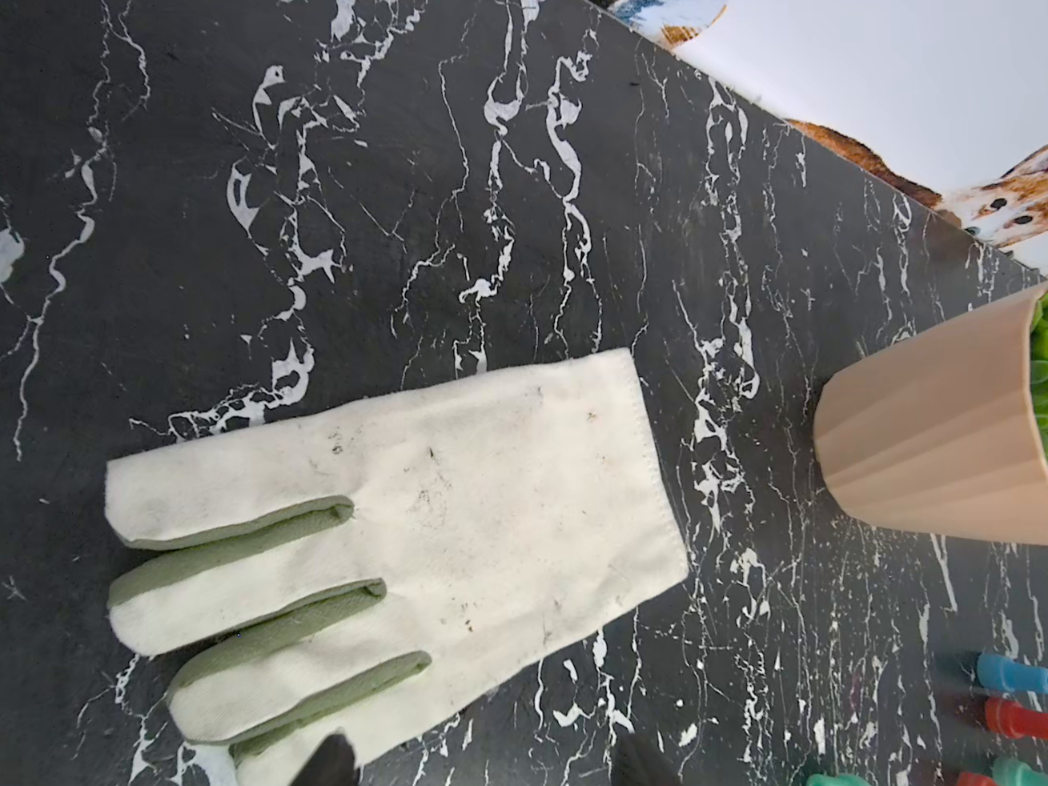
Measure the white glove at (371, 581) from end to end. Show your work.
Actual span ≈ 25.7 cm
Edges: (128, 647), (669, 501)
Apparent span = √((669 − 128)² + (647 − 501)²) = 560 px
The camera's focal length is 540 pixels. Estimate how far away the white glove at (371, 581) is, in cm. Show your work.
Distance = focal length × actual span / apparent span = 540 × 25.7 / 560 = 24.8 cm
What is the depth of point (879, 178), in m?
0.504
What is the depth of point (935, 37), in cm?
37.9
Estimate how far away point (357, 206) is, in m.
0.255
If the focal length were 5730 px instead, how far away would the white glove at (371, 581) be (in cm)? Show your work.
Distance = focal length × actual span / apparent span = 5730 × 25.7 / 560 = 263.0 cm
